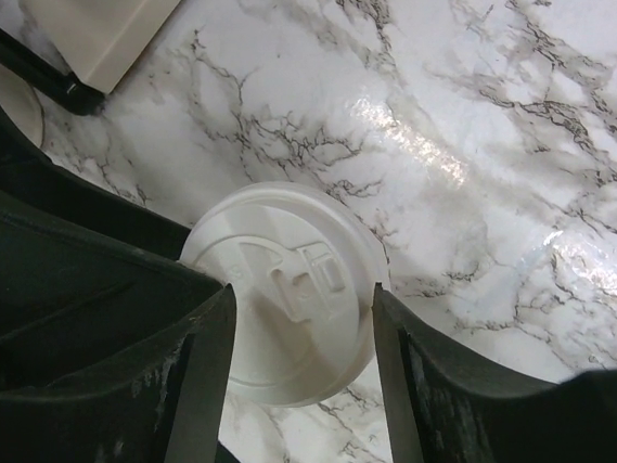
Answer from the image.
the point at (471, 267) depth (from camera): 25.0 centimeters
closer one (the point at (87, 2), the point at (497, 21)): the point at (497, 21)
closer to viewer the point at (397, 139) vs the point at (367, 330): the point at (367, 330)
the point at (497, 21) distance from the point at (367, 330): 20.1 centimeters
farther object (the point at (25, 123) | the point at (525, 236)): the point at (25, 123)
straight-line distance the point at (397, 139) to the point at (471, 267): 8.9 centimeters
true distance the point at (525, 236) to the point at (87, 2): 32.6 centimeters
